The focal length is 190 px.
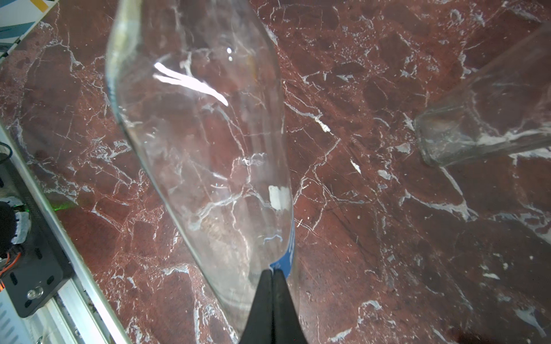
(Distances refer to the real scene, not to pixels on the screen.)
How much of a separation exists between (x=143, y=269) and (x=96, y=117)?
194 mm

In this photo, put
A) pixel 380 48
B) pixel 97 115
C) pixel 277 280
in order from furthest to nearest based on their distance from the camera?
pixel 97 115
pixel 380 48
pixel 277 280

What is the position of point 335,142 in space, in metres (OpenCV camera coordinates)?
(0.069, -0.027, 0.207)

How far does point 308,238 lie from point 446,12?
269mm

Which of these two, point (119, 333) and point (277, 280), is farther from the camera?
point (119, 333)

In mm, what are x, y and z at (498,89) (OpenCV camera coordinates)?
(224, -74, 190)

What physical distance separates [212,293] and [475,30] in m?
0.38

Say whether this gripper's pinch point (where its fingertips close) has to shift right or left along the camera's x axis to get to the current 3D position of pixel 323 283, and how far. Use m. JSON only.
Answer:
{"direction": "right", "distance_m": 0.052}

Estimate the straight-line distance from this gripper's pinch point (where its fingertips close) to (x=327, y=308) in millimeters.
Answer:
131

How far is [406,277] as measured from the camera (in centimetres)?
18.1

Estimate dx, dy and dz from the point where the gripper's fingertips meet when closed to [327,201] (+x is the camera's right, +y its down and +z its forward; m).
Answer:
(0.058, -0.020, 0.105)

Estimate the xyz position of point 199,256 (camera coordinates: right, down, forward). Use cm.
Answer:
(-7.8, 8.8, 21.0)

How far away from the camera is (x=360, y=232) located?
192 millimetres

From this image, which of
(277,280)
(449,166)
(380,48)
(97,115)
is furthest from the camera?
(97,115)

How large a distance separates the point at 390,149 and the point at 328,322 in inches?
6.69

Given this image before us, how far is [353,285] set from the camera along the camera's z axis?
18.6 centimetres

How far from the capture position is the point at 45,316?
0.744ft

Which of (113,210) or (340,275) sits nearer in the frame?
(340,275)

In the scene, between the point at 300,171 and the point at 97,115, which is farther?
the point at 97,115

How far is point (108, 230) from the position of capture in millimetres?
233

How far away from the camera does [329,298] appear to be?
0.617ft

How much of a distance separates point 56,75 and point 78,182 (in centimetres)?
15.7

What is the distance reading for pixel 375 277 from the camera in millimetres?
185

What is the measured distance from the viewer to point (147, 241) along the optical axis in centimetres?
22.4

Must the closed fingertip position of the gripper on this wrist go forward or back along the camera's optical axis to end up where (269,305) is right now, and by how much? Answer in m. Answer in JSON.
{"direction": "back", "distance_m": 0.024}

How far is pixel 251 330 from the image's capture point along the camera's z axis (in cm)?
6.1

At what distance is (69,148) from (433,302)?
0.45m
